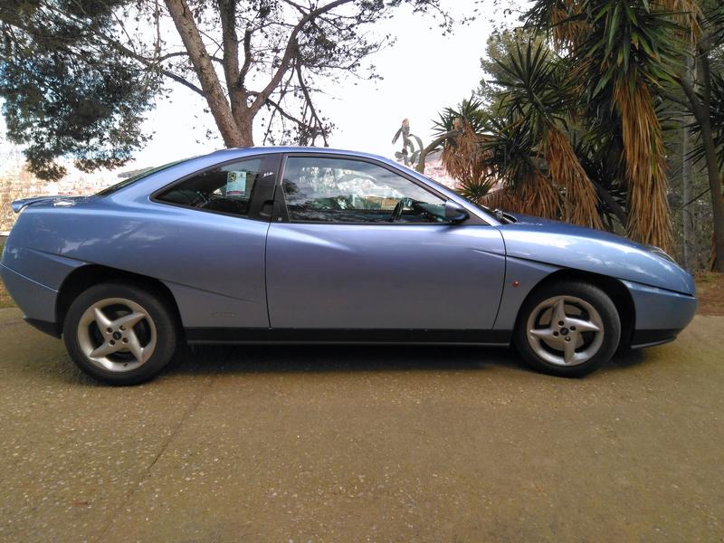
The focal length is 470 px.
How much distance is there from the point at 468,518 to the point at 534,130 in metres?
6.32

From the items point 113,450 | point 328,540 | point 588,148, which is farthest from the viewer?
point 588,148

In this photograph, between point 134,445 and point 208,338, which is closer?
point 134,445

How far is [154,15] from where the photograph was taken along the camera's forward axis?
8.52m

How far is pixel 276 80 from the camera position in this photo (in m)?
9.24

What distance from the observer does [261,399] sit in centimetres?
280

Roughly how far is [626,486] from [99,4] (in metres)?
10.4

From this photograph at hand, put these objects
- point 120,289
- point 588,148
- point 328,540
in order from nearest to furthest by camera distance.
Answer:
point 328,540
point 120,289
point 588,148

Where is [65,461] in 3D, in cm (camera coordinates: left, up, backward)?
(137, -88, -220)

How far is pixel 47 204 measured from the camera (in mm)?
3061

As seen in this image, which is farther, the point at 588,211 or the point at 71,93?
the point at 71,93

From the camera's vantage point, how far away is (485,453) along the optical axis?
2.25 m

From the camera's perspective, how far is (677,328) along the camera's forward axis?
3.11 m

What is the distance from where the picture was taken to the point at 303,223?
2977mm

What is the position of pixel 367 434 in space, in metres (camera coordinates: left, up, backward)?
(-0.03, -0.83, -2.42)

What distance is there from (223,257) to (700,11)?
7071 millimetres

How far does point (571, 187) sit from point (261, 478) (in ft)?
20.8

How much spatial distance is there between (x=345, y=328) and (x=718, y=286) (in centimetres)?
554

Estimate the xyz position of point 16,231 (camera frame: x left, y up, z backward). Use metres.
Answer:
(2.14, 0.25, -2.94)

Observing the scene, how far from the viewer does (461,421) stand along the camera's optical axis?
2.55 metres

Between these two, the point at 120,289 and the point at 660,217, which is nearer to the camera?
the point at 120,289

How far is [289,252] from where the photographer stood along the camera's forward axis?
2.89 m

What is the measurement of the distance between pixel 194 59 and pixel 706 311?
25.2 ft
